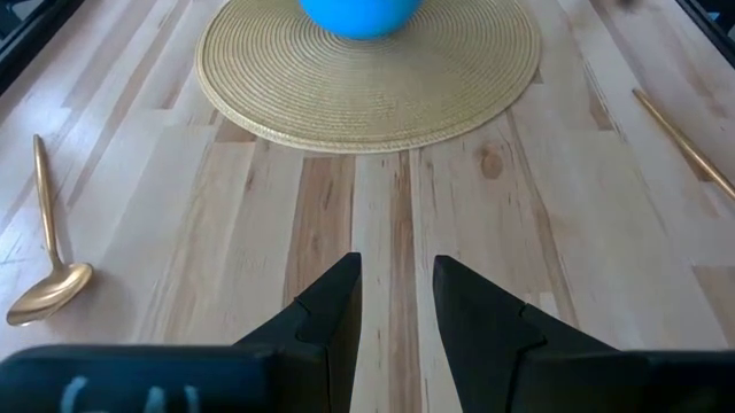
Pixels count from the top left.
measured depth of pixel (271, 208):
31 cm
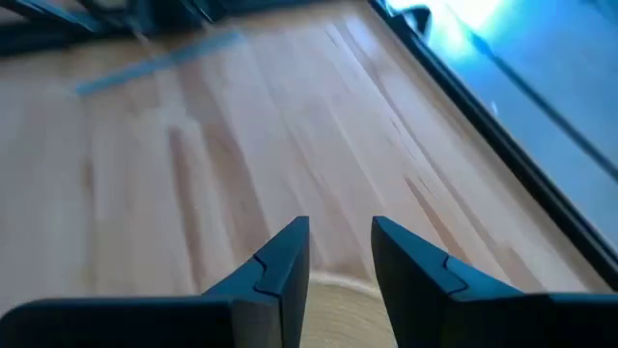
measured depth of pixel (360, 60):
51 cm
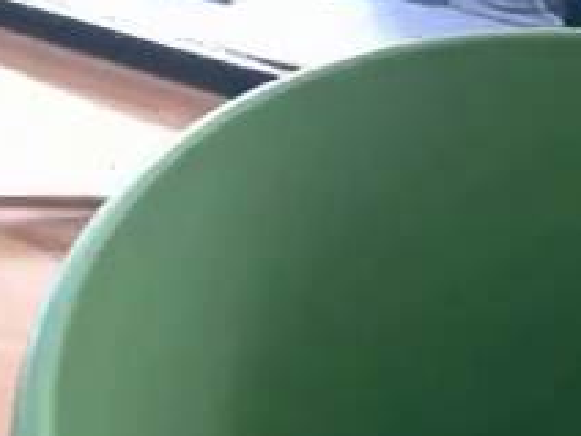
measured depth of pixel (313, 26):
292 cm
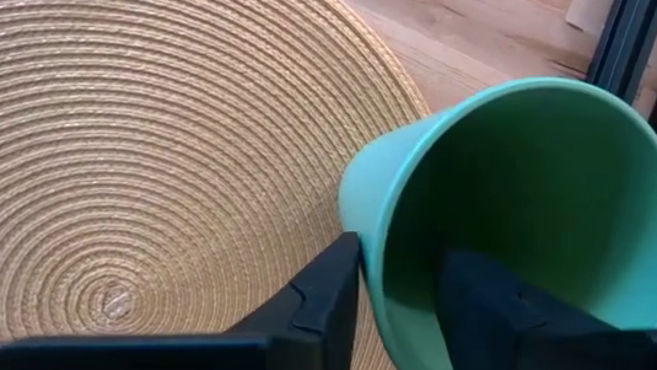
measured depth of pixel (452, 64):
22 cm
